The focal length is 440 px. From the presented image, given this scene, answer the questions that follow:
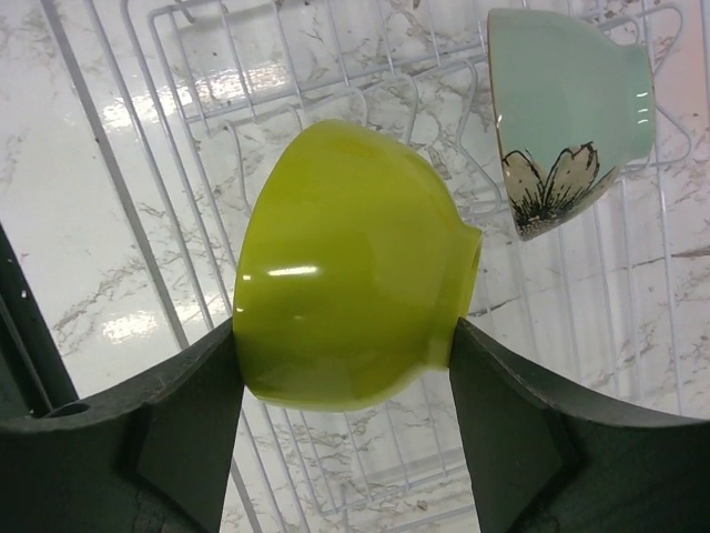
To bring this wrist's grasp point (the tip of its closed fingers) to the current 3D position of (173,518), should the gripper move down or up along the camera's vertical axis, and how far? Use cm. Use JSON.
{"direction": "down", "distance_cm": 2.9}

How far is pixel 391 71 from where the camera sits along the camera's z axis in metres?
0.29

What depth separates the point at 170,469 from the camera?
8.3cm

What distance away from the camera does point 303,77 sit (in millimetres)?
286

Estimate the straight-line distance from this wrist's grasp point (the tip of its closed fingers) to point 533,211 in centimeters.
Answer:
11.2

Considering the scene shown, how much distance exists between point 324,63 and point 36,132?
0.19 metres

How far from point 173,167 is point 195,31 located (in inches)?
3.42

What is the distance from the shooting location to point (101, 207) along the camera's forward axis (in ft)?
0.96

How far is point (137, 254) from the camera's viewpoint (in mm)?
301

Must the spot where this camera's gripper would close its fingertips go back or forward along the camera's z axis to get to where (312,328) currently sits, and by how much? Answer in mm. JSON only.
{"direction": "back", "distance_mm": 28}

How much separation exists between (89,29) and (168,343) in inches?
8.36

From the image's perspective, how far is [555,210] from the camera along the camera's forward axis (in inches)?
8.05

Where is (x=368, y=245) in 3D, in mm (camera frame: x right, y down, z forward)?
(4, -6, 122)

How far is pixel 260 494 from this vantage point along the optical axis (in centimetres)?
35.2

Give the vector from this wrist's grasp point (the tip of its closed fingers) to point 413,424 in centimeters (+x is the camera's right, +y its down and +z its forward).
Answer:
(5.1, 10.6, 20.1)

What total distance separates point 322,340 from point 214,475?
0.04 meters

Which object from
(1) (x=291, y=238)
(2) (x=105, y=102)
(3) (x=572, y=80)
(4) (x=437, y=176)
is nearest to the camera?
(1) (x=291, y=238)

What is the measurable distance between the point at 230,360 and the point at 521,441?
0.08 metres

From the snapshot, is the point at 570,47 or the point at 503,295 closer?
the point at 570,47

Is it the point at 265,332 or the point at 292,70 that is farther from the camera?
the point at 292,70

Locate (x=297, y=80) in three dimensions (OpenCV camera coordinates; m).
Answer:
(-0.037, -0.124, 0.286)

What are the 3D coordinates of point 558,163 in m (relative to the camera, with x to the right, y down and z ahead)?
(0.089, -0.045, 0.186)

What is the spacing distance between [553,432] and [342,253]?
0.222 feet

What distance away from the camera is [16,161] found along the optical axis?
281 mm

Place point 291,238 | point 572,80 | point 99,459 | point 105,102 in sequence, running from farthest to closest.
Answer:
point 105,102 → point 572,80 → point 291,238 → point 99,459

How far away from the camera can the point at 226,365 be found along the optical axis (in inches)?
4.71

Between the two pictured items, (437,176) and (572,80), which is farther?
(572,80)
